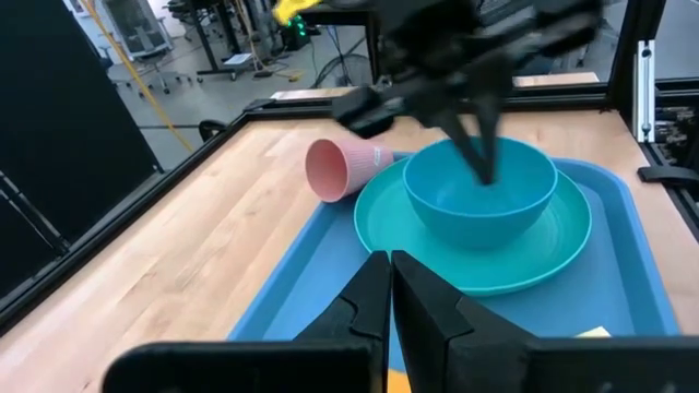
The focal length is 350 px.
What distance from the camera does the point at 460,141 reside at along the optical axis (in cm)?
24.0

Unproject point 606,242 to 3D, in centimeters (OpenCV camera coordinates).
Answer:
(26.8, 4.5, 36.9)

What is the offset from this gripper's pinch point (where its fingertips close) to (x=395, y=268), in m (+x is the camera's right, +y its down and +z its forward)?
(0.001, -0.001, -0.018)

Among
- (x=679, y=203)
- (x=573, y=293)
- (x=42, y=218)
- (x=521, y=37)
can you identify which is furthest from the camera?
(x=42, y=218)

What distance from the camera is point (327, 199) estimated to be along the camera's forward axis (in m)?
0.46

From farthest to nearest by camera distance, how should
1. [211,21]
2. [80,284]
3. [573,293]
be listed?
1. [211,21]
2. [80,284]
3. [573,293]

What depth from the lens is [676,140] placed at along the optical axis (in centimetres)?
58.8

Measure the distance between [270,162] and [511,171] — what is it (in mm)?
422

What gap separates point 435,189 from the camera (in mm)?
409

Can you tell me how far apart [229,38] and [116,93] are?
2.62 meters

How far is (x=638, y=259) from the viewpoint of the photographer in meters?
0.32

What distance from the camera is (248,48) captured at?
15.508 ft

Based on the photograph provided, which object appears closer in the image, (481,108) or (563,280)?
(481,108)

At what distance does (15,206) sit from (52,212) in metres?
0.19

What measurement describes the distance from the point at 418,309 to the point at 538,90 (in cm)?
69.8

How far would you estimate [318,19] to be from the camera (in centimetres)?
119.9

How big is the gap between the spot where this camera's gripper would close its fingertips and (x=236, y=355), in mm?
77

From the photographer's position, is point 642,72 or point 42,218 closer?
point 642,72

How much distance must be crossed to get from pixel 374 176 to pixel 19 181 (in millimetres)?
2195

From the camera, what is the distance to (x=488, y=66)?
23.3 centimetres

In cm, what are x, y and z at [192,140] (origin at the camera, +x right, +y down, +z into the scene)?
(-140.1, -52.6, 309.0)

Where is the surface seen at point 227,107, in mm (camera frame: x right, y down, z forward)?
(-1237, -920, 3497)

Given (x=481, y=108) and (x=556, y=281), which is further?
(x=556, y=281)

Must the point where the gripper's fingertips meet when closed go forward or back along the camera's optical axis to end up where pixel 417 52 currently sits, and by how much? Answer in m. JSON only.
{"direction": "forward", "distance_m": 0.131}

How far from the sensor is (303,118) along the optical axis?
0.79 metres

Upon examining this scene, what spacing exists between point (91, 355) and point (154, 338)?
0.07 metres

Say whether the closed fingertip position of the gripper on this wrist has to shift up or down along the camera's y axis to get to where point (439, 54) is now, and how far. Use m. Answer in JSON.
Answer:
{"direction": "up", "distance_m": 0.116}
